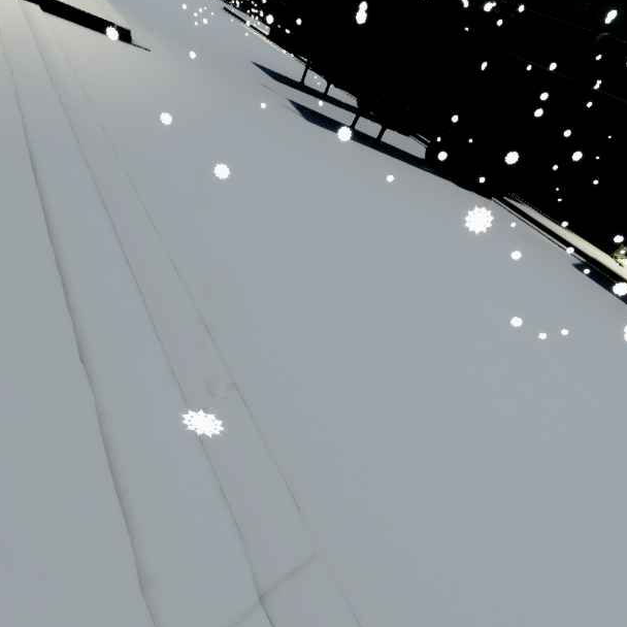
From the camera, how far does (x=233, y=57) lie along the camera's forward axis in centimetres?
1261

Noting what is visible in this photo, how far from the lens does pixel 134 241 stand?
8.50 feet

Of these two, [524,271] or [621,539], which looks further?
[524,271]

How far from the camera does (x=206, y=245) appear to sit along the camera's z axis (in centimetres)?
309

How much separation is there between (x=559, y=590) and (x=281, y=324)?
253 cm

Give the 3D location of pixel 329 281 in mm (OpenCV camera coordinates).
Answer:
(173, -349, 3566)

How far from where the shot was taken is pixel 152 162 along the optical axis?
3.84 meters

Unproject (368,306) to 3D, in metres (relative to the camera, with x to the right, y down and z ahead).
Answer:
(0.59, -0.07, 3.54)

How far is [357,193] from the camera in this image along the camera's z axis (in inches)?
255

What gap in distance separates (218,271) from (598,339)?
701 cm

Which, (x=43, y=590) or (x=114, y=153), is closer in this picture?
(x=43, y=590)

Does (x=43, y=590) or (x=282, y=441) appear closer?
(x=43, y=590)

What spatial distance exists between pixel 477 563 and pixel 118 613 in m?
1.91

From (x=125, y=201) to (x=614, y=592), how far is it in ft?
15.5

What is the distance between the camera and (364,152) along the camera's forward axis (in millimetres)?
9858

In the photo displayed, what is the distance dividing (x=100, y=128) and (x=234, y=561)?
14.7 ft

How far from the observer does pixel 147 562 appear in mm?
1118

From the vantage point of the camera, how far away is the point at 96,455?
1.31m

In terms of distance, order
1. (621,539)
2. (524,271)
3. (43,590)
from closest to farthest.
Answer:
1. (43,590)
2. (621,539)
3. (524,271)

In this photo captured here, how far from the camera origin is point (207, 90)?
24.2ft

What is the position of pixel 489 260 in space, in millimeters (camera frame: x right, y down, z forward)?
(3698, -1115, 6987)

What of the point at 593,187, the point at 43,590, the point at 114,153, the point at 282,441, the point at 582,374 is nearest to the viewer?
the point at 43,590

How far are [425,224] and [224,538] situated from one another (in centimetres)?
684
